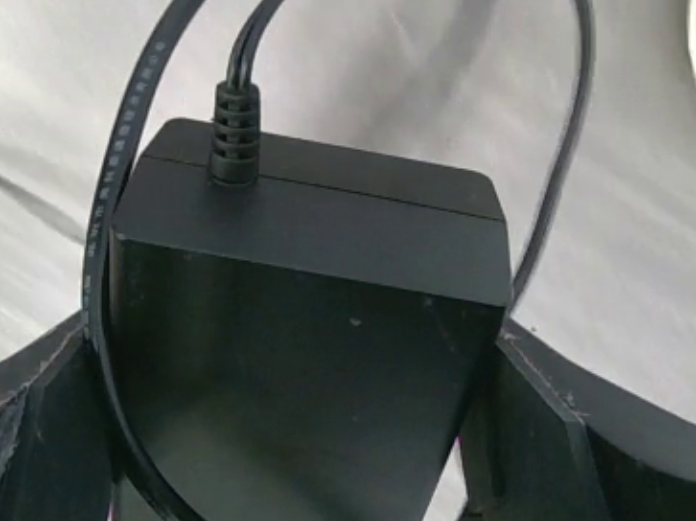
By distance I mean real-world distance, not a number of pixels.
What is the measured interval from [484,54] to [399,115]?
1.50 inches

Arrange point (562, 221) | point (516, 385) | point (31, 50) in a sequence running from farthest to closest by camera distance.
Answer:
point (562, 221) → point (31, 50) → point (516, 385)

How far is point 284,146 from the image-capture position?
0.132m

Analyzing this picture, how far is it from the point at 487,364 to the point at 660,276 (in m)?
0.206

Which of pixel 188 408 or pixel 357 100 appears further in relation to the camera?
pixel 357 100

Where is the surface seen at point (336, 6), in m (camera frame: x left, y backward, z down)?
(0.004, -0.269, -0.092)

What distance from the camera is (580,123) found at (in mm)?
285

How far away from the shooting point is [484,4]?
0.271m

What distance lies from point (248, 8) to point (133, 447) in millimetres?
188

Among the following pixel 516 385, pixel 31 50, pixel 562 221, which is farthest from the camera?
pixel 562 221

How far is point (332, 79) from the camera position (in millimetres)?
277

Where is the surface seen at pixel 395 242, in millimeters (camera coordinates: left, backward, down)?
(-7, -118, -3)

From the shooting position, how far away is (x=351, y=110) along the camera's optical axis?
280 millimetres

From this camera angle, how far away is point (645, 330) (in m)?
0.310

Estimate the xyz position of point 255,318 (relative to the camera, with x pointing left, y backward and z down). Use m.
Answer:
(0.014, -0.114, 0.009)

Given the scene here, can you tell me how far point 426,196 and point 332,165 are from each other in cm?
1.7

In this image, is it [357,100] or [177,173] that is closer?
[177,173]

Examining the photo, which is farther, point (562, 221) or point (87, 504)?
point (562, 221)

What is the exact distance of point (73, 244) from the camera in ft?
0.955

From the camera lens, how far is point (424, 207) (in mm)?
125

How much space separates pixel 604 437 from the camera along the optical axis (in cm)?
8.1

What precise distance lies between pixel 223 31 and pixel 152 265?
0.182 m

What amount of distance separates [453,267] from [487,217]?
0.016 m
